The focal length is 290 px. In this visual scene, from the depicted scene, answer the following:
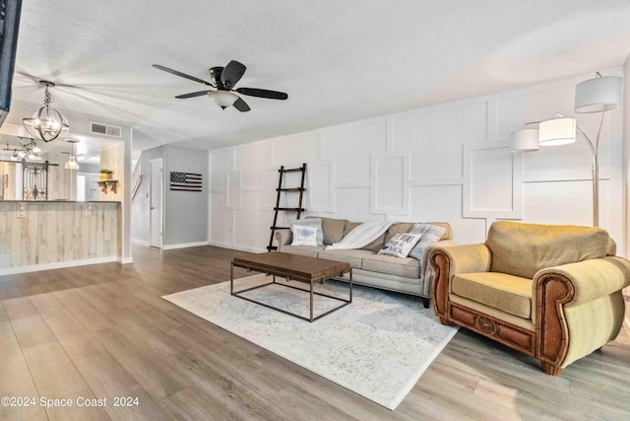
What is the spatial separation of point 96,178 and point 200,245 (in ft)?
8.46

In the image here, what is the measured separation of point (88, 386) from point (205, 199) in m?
6.17

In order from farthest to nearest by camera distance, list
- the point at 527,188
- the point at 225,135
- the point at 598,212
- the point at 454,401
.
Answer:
the point at 225,135 → the point at 527,188 → the point at 598,212 → the point at 454,401

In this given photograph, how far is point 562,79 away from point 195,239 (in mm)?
7395

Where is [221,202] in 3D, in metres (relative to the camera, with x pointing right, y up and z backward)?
(-2.32, 0.20, -7.28)

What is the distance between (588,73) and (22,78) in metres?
6.00

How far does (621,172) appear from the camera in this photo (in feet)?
9.39

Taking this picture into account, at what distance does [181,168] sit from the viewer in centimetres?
705

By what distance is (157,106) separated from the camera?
13.7 feet

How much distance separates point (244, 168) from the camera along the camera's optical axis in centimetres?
670

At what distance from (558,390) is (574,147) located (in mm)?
2593

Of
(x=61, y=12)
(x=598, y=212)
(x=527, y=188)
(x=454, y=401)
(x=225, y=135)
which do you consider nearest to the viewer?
(x=454, y=401)

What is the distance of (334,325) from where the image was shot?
263cm

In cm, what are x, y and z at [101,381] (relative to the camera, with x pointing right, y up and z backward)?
(-131, -105, -180)

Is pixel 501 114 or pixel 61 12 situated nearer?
pixel 61 12

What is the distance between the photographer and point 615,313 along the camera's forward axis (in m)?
2.15

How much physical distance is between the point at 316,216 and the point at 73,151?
487 cm

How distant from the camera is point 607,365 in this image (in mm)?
2037

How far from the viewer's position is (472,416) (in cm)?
153

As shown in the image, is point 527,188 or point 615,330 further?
point 527,188

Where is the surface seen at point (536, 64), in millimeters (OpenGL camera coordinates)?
(2158, 1416, -2832)

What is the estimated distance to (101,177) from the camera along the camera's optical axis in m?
5.46
